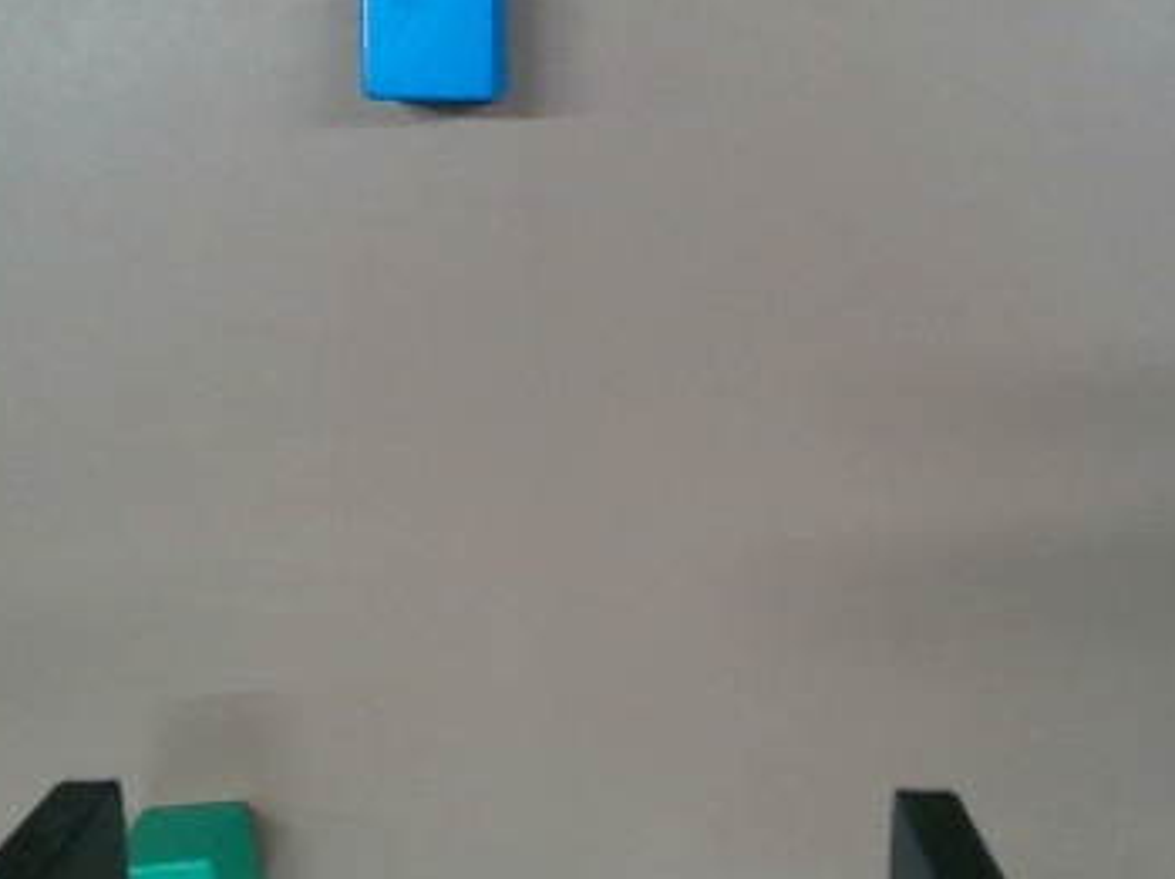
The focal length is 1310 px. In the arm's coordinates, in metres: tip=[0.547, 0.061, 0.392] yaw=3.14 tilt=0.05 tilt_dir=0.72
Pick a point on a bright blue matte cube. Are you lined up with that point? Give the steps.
Bright blue matte cube: at (432, 15)
Where the gripper would land: (606, 352)
Gap right in the image ≈ -0.061 m
Gap up in the image ≈ 0.135 m
Image right, in the arm's axes = (cos(yaw), sin(yaw)) = (cos(3.14), sin(3.14)) = (-1.000, 0.002)
Image up, in the arm's axes = (-sin(yaw), cos(yaw)) = (-0.002, -1.000)
Move = gap right * image right + gap up * image up = -0.061 * (-1.000, 0.002) + 0.135 * (-0.002, -1.000) = (0.061, -0.135) m
Target = tip + move = (0.547, 0.061) + (0.061, -0.135) = (0.608, -0.074) m
Distance to move = sqrt(0.061^2 + (-0.135)^2) = 0.148 m
Lined up (within 0.02 m)? 0.148 >= 0.02, so no
